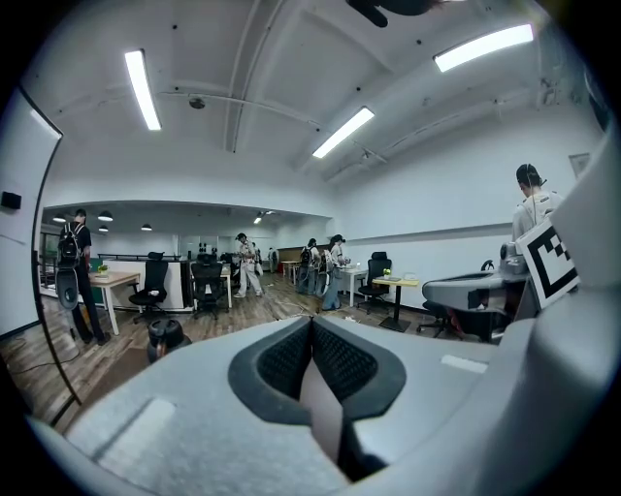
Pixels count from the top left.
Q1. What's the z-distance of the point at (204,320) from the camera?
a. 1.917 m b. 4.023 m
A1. a.

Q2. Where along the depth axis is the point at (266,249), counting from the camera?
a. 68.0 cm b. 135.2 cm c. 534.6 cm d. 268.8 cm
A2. c.

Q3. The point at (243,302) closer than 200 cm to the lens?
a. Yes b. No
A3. b.

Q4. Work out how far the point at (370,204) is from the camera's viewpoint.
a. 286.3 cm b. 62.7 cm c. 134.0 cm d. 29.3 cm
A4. a.

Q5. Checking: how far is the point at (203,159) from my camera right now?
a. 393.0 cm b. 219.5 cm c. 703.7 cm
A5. b.

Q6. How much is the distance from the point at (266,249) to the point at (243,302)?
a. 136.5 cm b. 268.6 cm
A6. b.

